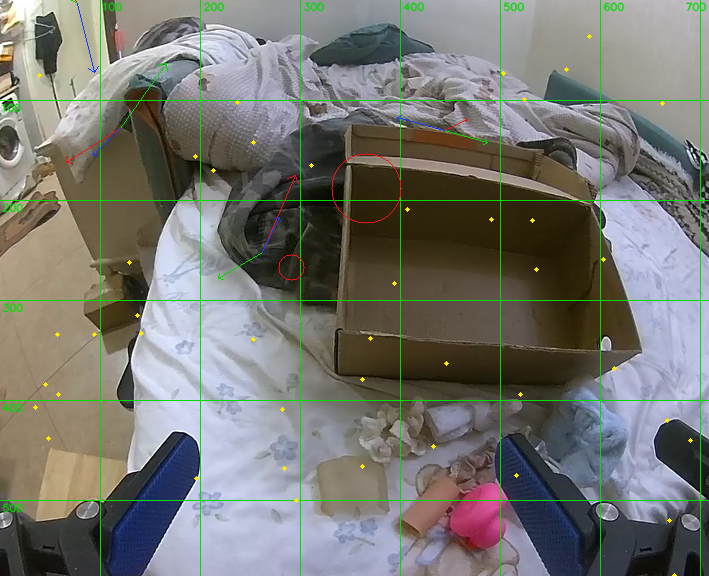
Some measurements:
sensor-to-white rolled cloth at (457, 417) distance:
26.1 centimeters.
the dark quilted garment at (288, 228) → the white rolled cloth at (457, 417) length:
26.5 centimeters.
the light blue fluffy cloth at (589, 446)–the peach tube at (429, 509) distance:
14.3 centimeters.
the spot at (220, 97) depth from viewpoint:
48.2 centimeters.
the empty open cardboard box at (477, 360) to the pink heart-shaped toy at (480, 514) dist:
12.0 centimeters.
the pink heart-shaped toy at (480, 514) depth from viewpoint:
19.8 centimeters.
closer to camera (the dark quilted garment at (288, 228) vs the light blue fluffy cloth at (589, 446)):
The light blue fluffy cloth.
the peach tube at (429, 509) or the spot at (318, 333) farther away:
The spot at (318, 333).
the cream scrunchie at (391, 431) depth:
25.1 centimeters.
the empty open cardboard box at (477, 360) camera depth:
26.3 centimeters.
